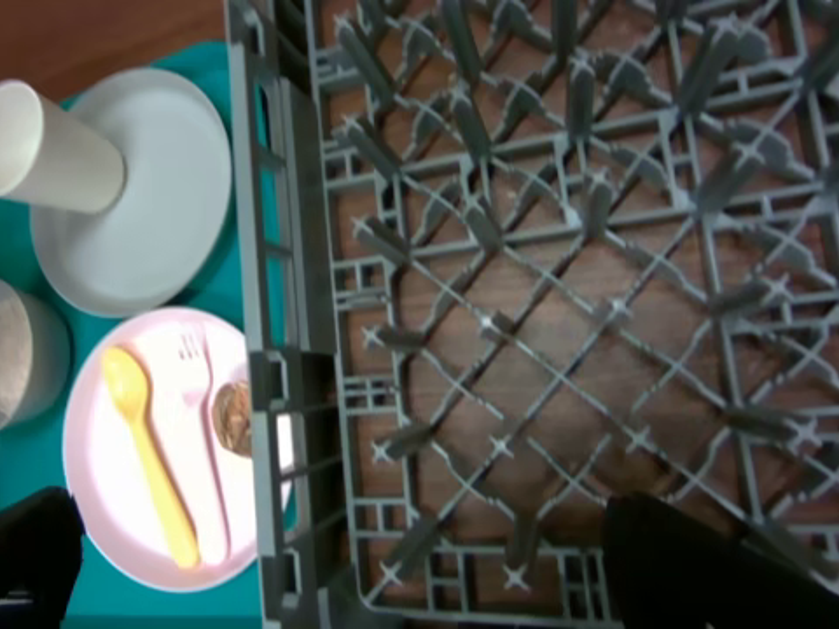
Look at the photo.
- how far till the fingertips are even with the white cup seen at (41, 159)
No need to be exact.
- ~29 centimetres
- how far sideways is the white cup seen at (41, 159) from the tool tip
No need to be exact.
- Left 19 centimetres
